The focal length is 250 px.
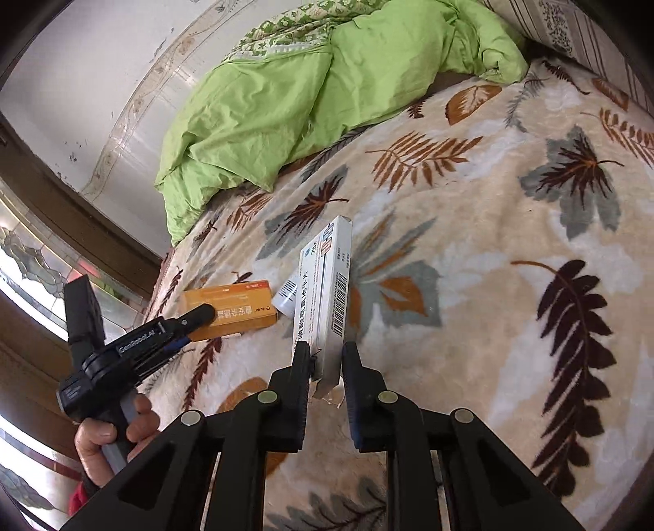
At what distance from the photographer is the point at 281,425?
0.072 meters

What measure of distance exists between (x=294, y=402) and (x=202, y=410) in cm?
24.9

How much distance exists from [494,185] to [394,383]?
202 millimetres

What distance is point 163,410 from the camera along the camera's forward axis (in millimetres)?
301

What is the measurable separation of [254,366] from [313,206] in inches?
9.11

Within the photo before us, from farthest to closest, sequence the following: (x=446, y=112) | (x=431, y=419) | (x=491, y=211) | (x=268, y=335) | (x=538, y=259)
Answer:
(x=446, y=112) > (x=268, y=335) > (x=491, y=211) > (x=538, y=259) > (x=431, y=419)

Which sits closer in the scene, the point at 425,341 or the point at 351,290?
the point at 425,341

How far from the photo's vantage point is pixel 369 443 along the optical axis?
0.066 metres

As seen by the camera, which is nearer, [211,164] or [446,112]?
[446,112]

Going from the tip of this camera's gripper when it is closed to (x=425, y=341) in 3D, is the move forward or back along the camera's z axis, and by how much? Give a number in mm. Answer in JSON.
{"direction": "forward", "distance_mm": 34}

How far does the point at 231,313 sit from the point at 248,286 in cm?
3.9

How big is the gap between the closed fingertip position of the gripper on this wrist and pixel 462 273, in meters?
0.122

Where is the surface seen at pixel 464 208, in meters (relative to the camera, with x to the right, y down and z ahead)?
(0.131, -0.068, 0.198)

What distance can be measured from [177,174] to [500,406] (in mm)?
741

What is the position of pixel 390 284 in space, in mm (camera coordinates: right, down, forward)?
(58, 2, 210)

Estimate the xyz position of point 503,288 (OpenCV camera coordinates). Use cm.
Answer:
(12.8, 0.5, 14.4)

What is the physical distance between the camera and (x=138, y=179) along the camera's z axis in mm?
801

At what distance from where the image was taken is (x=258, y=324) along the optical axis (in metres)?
0.265

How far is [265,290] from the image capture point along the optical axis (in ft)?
0.915

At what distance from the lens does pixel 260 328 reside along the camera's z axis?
0.280 m

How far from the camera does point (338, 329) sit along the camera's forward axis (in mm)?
121

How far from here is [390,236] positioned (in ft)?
0.776

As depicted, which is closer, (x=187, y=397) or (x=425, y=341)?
(x=425, y=341)

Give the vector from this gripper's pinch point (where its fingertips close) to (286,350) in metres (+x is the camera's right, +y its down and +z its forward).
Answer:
(-0.036, 0.030, 0.108)

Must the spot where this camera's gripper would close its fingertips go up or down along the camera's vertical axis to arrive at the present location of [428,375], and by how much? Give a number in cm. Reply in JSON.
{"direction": "down", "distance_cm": 2.5}

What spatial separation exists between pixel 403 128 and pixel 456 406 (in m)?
0.394

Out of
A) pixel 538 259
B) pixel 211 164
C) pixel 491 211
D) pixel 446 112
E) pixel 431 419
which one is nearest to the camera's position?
pixel 431 419
